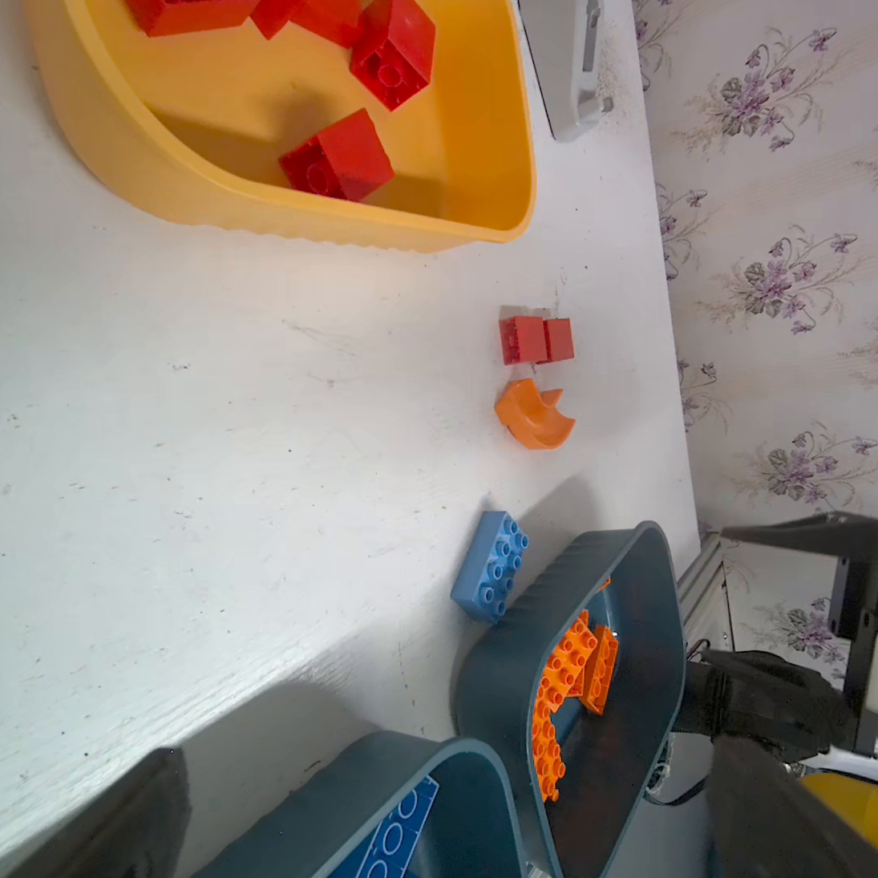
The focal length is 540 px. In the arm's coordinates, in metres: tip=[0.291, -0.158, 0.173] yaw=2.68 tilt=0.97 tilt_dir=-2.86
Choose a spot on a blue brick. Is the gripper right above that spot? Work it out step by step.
Blue brick: pixel (494, 560)
Where the gripper would land: (128, 649)
Gap right in the picture ≈ 0.208 m
Gap up in the picture ≈ 0.026 m
Picture right, in the arm's axes = (cos(yaw), sin(yaw)) = (cos(2.68), sin(2.68)) = (-0.895, 0.445)
Picture up, in the arm's axes = (-sin(yaw), cos(yaw)) = (-0.445, -0.895)
Move = gap right × picture right + gap up × picture up = 0.208 × (-0.895, 0.445) + 0.026 × (-0.445, -0.895) = (-0.198, 0.069) m
Target = tip + move = (0.291, -0.158) + (-0.198, 0.069) = (0.093, -0.089) m
Length of the move = √((-0.198)² + 0.069²) = 0.210 m
Lined up (within 0.02 m)? 0.210 ≥ 0.02, so no
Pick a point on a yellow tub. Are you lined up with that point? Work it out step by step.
Yellow tub: pixel (184, 112)
Where the gripper would land: (128, 649)
Gap right in the picture ≈ 0.005 m
Gap up in the picture ≈ 0.207 m
Picture right, in the arm's axes = (cos(yaw), sin(yaw)) = (cos(2.68), sin(2.68)) = (-0.895, 0.445)
Picture up, in the arm's axes = (-sin(yaw), cos(yaw)) = (-0.445, -0.895)
Move = gap right × picture right + gap up × picture up = 0.005 × (-0.895, 0.445) + 0.207 × (-0.445, -0.895) = (-0.097, -0.183) m
Target = tip + move = (0.291, -0.158) + (-0.097, -0.183) = (0.194, -0.341) m
Length of the move = √((-0.097)² + (-0.183)²) = 0.207 m
Lined up (within 0.02 m)? 0.207 ≥ 0.02, so no
